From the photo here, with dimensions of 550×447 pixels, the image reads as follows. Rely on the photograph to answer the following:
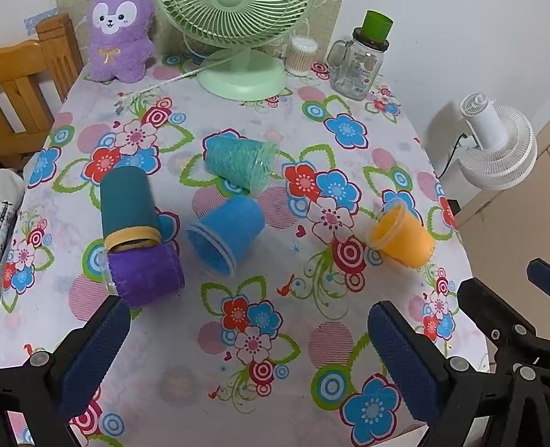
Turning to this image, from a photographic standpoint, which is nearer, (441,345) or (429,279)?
(441,345)

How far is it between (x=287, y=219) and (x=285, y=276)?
3.11 inches

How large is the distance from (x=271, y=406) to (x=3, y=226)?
0.59 m

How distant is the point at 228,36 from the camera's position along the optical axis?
34.1cm

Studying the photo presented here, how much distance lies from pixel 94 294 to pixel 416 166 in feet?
1.83

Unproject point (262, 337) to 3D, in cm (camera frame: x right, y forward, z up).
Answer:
(-1.2, 30.8, -12.9)

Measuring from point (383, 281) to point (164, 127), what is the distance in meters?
0.40

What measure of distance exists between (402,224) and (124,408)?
39.0cm

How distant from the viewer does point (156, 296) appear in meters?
0.27

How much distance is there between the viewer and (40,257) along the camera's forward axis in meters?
0.28

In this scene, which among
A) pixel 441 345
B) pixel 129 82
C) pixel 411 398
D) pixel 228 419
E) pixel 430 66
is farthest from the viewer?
pixel 430 66

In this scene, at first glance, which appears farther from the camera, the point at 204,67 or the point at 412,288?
the point at 204,67

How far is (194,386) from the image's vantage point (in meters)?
0.27

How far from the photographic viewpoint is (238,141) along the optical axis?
0.35 m

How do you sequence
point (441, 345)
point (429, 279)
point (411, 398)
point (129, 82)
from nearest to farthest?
point (411, 398) → point (441, 345) → point (429, 279) → point (129, 82)

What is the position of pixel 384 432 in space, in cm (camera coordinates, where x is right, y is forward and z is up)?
(14.4, 27.3, -26.0)

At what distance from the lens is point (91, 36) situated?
0.37m

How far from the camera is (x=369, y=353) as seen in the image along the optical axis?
32.0 centimetres

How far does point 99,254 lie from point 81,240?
3.7cm

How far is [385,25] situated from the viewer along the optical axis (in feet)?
1.32

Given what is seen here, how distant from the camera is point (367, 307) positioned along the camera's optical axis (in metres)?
0.35

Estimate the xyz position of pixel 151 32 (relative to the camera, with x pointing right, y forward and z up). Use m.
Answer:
(-0.248, 0.465, 0.401)
